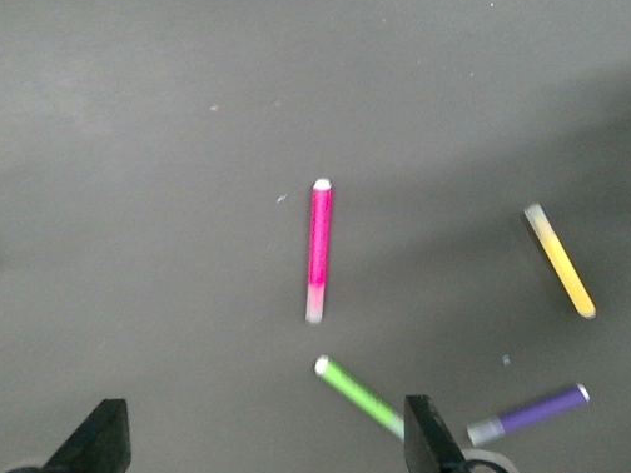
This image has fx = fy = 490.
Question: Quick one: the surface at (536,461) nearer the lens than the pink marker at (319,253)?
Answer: nope

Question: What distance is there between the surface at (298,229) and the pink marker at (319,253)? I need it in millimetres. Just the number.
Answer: 30

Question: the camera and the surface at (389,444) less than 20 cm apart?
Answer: nope

